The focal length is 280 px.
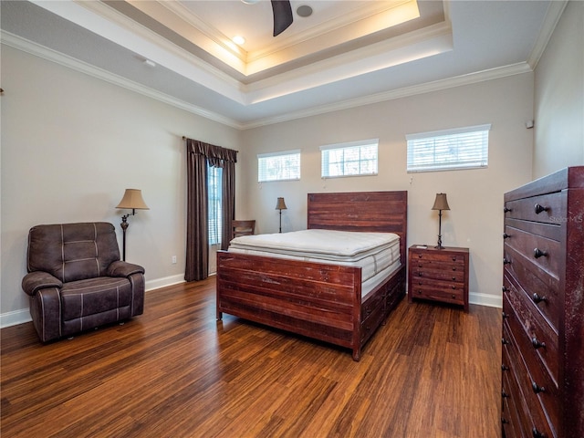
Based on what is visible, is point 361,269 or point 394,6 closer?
point 361,269

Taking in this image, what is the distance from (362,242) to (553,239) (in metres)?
2.17

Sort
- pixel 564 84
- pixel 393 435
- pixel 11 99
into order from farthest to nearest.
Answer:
pixel 11 99 → pixel 564 84 → pixel 393 435

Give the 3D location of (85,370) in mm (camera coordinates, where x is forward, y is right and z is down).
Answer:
(2104, -1579, 1154)

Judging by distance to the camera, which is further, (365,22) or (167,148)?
(167,148)

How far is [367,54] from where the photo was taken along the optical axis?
136 inches

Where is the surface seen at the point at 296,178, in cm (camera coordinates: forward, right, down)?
(508, 8, -75)

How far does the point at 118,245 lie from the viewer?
356 centimetres

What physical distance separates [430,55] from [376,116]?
3.93 feet

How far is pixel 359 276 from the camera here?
2.22 m

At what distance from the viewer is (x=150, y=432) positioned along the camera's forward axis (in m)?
1.52

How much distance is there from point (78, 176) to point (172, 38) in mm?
2011

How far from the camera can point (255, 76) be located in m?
4.17

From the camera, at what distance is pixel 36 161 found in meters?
3.02

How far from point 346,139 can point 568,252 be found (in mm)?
4119

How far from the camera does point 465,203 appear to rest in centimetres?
363

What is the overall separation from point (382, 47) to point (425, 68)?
588 mm

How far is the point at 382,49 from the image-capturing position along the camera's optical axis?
3.36 m

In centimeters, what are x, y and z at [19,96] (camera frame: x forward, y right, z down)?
(289, -286, -129)

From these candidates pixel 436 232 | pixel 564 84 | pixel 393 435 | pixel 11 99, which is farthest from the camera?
pixel 436 232

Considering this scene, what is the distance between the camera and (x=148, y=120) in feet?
13.4

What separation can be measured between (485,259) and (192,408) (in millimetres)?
3664

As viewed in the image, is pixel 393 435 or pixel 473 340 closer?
pixel 393 435
